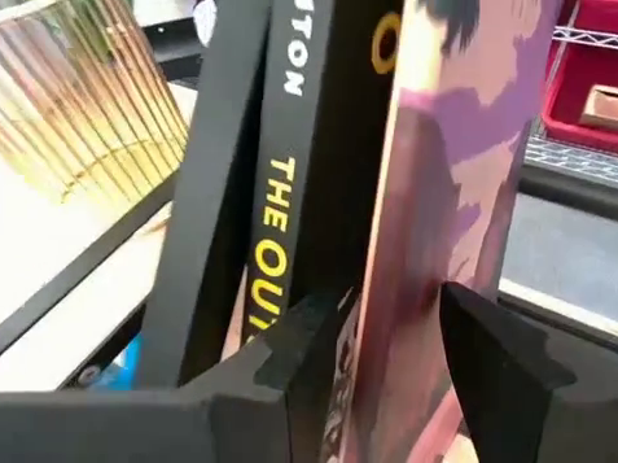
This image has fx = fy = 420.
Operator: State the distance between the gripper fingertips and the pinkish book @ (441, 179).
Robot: Measured from the fingertips, the pinkish book @ (441, 179) is 3.5 cm away.
